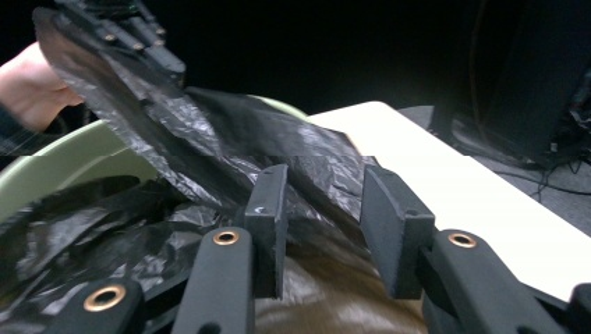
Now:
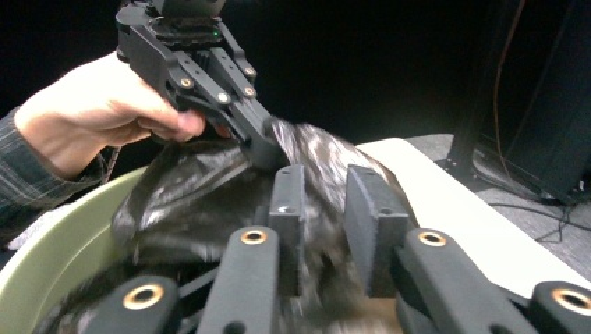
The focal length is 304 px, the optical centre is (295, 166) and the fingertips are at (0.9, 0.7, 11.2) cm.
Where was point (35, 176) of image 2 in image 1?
[9, 131]
